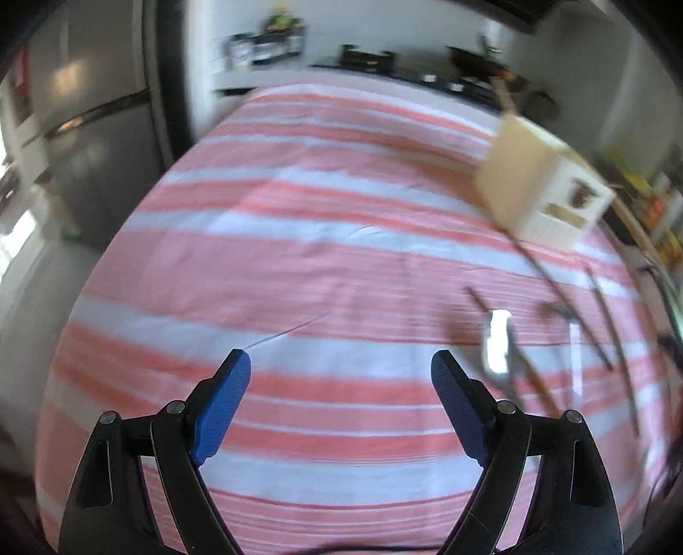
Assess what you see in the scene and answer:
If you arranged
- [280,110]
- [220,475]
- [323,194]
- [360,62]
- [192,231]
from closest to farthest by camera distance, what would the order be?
[220,475] → [192,231] → [323,194] → [280,110] → [360,62]

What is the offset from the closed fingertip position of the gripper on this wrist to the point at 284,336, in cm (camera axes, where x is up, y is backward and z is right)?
(0.0, -3.6, -3.5)

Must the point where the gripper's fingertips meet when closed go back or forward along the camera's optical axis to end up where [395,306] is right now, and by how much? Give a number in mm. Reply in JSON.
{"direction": "forward", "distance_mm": 60}

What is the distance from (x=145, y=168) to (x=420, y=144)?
32.29 inches

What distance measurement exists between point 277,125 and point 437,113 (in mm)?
380

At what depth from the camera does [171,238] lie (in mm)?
202

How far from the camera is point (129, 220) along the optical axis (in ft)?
0.698

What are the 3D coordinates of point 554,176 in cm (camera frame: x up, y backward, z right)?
(11.0, -18.8, 22.3)

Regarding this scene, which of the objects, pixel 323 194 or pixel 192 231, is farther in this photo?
pixel 323 194

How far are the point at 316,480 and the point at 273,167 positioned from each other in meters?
0.298

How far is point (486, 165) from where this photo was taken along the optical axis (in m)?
0.290

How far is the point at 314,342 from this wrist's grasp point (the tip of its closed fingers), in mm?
39

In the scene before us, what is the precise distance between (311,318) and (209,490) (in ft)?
0.434

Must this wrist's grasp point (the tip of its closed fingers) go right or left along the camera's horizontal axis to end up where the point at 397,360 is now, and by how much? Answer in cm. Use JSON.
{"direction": "right", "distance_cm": 3.8}

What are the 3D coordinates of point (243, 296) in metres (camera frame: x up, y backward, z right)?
(-0.010, -0.179, -0.068)

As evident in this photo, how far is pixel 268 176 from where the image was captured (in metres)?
0.265

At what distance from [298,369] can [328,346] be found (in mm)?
25

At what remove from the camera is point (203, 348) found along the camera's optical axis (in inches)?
5.99

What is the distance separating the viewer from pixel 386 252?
22.1cm

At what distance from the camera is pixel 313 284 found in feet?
0.633

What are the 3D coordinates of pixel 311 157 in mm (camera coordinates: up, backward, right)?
(155, -300, -34)

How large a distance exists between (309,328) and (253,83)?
0.654 meters

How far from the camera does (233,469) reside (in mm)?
112

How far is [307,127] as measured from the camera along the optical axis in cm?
36.2

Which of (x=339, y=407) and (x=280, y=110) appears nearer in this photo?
(x=339, y=407)

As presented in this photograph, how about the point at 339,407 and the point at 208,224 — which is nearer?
the point at 339,407

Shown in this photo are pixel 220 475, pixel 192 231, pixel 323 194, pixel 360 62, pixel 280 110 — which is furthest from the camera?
pixel 360 62
